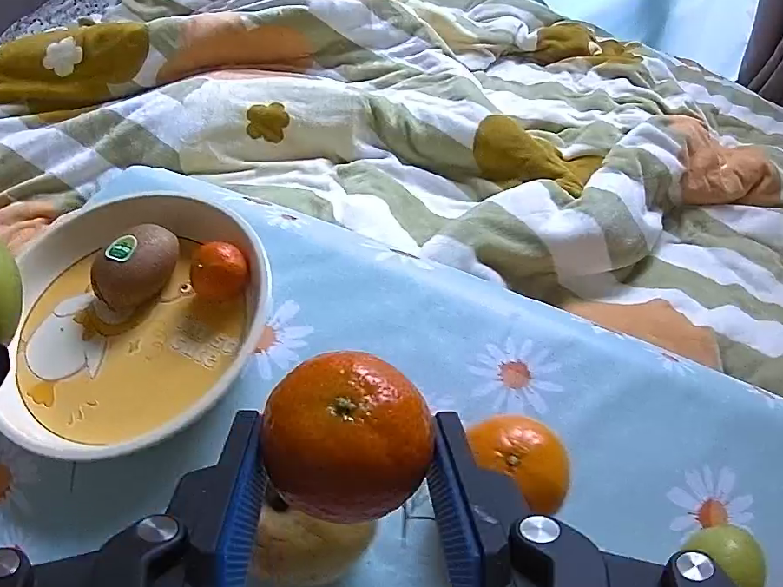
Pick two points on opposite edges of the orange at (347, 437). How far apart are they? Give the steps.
Actual size: about 3.4 cm
Edges: (260, 437), (432, 437)
Size in the image = 432 - 260 = 172 px
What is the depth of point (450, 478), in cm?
9.2
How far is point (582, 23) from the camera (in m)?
0.994
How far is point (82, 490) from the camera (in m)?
0.256
